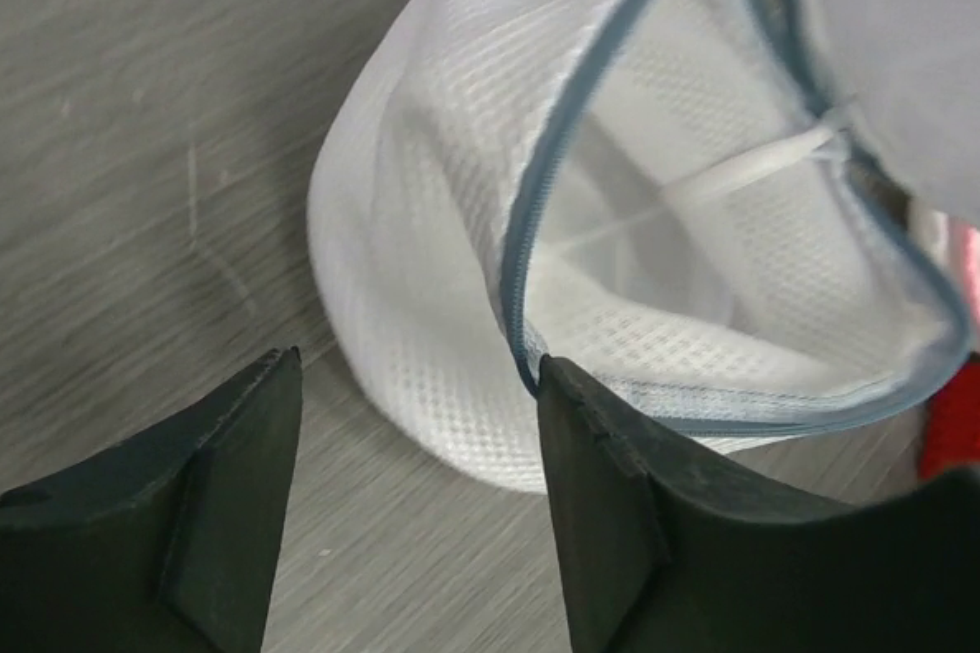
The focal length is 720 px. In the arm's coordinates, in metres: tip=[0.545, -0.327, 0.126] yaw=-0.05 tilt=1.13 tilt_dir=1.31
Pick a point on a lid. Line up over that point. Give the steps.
Lid: pixel (931, 33)
Where the gripper would land: (306, 390)
Offset right in the image ≈ 0.130 m
Offset up in the image ≈ 0.089 m
Image right, in the arm's axes = (cos(yaw), sin(yaw)) = (cos(-0.05), sin(-0.05)) = (0.999, -0.050)
Image up, in the arm's axes = (-sin(yaw), cos(yaw)) = (0.050, 0.999)
Move = offset right × image right + offset up × image up = 0.130 × (0.999, -0.050) + 0.089 × (0.050, 0.999) = (0.134, 0.082) m
Target = tip + move = (0.545, -0.327) + (0.134, 0.082) = (0.679, -0.245) m
Length of the move = √(0.134² + 0.082²) = 0.157 m
Lined up to begin with (within 0.02 m)? 0.157 ≥ 0.02, so no
